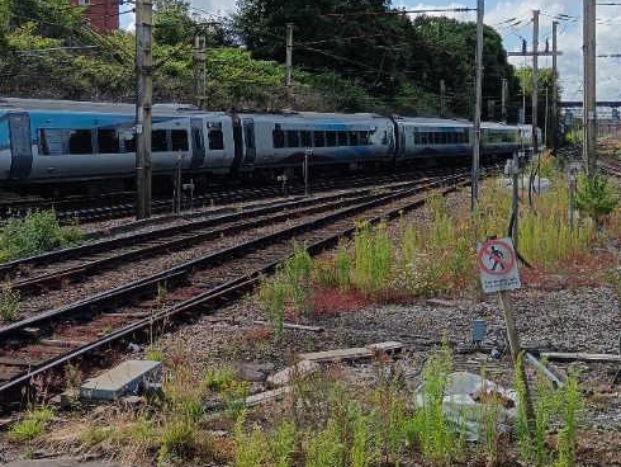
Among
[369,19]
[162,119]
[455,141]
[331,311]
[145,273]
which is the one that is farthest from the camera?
[369,19]

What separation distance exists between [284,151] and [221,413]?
89.7 feet

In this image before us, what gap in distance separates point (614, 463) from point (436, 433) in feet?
3.35

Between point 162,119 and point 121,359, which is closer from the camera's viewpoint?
point 121,359

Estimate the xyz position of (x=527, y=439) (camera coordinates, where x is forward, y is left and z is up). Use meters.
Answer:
(5.85, -1.22, -1.16)

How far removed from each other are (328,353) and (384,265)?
3.74m

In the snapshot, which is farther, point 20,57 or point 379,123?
point 379,123

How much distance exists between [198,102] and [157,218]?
1112cm

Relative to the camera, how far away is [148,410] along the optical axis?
6819 mm

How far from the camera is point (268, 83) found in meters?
50.4

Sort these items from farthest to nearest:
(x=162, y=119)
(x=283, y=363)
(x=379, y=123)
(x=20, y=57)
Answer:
(x=379, y=123), (x=20, y=57), (x=162, y=119), (x=283, y=363)

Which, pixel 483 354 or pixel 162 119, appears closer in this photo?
pixel 483 354

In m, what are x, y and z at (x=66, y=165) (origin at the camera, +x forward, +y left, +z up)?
(23.07, 5.87, 1.62)

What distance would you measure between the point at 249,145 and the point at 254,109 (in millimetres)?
1754

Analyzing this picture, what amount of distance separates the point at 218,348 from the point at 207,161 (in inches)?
793

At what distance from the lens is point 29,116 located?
21.6 m

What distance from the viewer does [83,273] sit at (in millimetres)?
13605

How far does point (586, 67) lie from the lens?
68.4ft

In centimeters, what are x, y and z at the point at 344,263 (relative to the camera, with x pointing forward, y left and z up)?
(1262, -41, -37)

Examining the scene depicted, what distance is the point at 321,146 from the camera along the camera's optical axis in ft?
121

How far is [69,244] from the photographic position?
1619cm

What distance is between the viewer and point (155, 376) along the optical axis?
7.59 m

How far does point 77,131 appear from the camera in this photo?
2338cm
